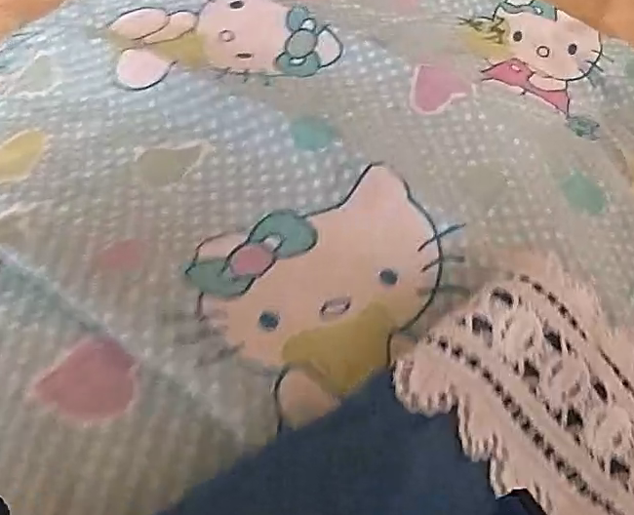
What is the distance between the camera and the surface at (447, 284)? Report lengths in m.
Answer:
0.201 m
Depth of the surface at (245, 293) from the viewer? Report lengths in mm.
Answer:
195 mm
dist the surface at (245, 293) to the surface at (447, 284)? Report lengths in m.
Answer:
0.068 m
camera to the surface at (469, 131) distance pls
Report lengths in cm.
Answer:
25.5 cm
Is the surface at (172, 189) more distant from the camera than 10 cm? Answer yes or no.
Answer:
yes
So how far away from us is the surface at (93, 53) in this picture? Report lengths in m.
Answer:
0.272 m
